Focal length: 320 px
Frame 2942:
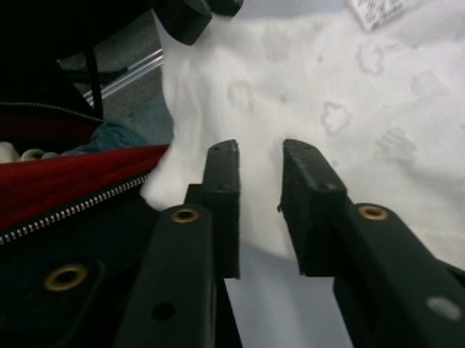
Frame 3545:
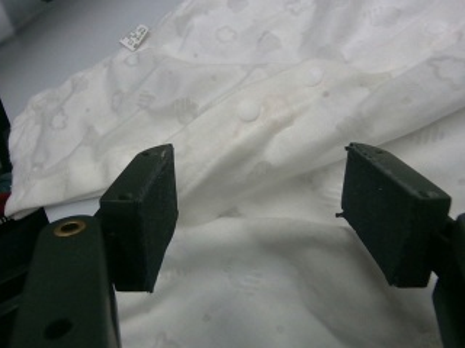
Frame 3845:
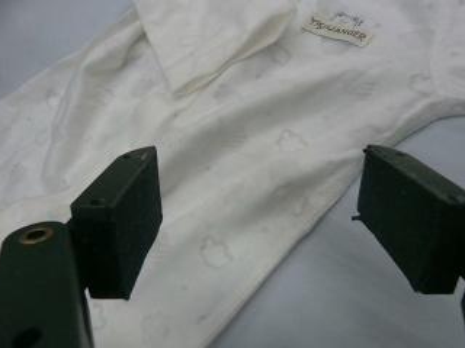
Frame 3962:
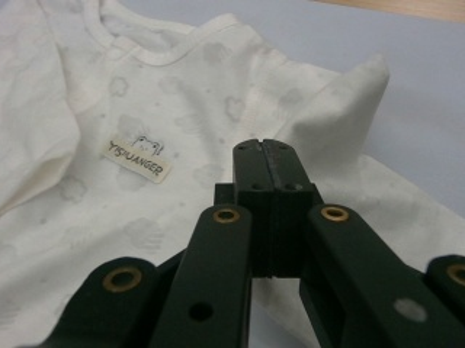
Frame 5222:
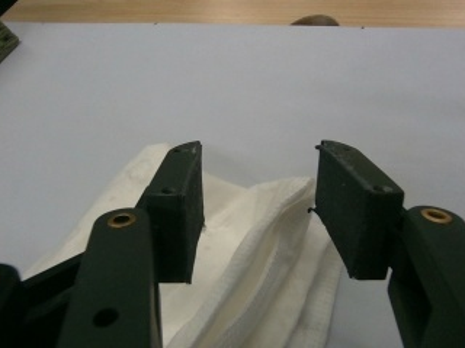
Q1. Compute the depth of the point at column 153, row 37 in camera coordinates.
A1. Seen from the camera, the point at column 153, row 37 lies at a depth of 30.7 centimetres.

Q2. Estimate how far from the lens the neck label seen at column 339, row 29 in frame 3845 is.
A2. The neck label seen at column 339, row 29 in frame 3845 has a depth from the camera of 18.6 centimetres.

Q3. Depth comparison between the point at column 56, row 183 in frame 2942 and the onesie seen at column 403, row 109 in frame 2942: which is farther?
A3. Of the point at column 56, row 183 in frame 2942 and the onesie seen at column 403, row 109 in frame 2942, the camera is farther from the point at column 56, row 183 in frame 2942.

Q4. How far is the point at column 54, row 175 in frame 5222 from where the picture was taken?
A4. The point at column 54, row 175 in frame 5222 appears at a camera distance of 24.6 centimetres.

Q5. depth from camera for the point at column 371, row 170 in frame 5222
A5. The range from the camera to the point at column 371, row 170 in frame 5222 is 8.5 centimetres.

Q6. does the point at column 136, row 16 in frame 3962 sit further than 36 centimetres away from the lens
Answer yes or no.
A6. no

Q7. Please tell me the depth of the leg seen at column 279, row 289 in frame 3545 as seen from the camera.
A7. From the lens, the leg seen at column 279, row 289 in frame 3545 is about 12.6 centimetres away.

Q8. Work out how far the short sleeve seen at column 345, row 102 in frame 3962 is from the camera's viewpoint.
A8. The camera sees the short sleeve seen at column 345, row 102 in frame 3962 at a depth of 12.2 centimetres.

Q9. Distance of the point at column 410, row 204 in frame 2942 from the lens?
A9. The picture puts the point at column 410, row 204 in frame 2942 at a depth of 11.3 centimetres.

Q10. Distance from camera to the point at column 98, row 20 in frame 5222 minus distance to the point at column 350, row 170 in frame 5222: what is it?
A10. How much farther the point at column 98, row 20 in frame 5222 is than the point at column 350, row 170 in frame 5222 from the camera: 33.0 centimetres.

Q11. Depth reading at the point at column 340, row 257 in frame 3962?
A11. The scene depth at the point at column 340, row 257 in frame 3962 is 6.2 centimetres.

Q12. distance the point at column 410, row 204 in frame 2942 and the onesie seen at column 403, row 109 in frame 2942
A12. The point at column 410, row 204 in frame 2942 and the onesie seen at column 403, row 109 in frame 2942 are 3.9 centimetres apart.

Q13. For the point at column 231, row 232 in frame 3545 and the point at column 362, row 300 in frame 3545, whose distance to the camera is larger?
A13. For the point at column 231, row 232 in frame 3545 versus the point at column 362, row 300 in frame 3545, the deeper object is the point at column 231, row 232 in frame 3545.

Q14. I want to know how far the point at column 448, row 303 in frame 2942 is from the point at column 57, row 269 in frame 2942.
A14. The estimated distance from the point at column 57, row 269 in frame 2942 to the point at column 448, row 303 in frame 2942 is 7.0 centimetres.

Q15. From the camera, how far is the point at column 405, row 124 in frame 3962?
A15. In camera coordinates, the point at column 405, row 124 in frame 3962 has a depth of 16.4 centimetres.

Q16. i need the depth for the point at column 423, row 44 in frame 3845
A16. The z-distance from the camera to the point at column 423, row 44 in frame 3845 is 16.4 centimetres.

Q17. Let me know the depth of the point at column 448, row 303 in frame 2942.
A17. The point at column 448, row 303 in frame 2942 sits 4.8 centimetres from the camera.

